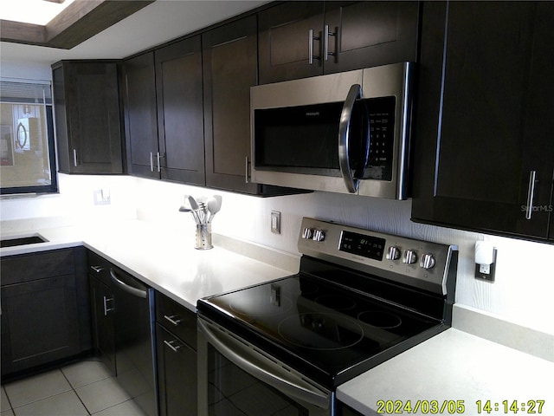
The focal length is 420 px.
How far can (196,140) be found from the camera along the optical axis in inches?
84.5

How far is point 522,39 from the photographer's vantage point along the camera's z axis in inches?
37.4

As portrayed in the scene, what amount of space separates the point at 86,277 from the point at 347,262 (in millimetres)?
1919

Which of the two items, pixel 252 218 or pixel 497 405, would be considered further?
pixel 252 218

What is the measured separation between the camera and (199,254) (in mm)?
2439

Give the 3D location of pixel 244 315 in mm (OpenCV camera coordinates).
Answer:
(-118, 390, 1511)

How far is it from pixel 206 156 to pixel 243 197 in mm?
415

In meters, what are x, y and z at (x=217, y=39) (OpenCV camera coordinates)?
(-0.27, -0.77, 1.91)

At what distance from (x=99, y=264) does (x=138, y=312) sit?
0.62 metres

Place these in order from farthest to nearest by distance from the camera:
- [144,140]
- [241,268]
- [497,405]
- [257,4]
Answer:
[144,140] > [241,268] > [257,4] > [497,405]

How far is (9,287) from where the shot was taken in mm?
2555

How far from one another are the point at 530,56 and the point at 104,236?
2693 millimetres

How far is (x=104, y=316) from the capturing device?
260 cm

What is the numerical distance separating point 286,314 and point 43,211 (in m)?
2.46

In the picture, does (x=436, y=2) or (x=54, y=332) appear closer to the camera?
(x=436, y=2)

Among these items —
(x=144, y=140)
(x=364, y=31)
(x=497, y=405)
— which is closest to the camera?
(x=497, y=405)

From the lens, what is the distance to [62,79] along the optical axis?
2857 mm

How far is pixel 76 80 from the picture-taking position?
2824 mm

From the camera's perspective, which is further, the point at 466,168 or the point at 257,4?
the point at 257,4

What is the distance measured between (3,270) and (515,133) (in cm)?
275

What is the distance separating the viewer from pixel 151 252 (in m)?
2.46

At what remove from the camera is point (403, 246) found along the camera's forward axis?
153 centimetres

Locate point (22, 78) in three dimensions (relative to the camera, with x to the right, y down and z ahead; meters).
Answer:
(-1.86, -0.95, 3.06)
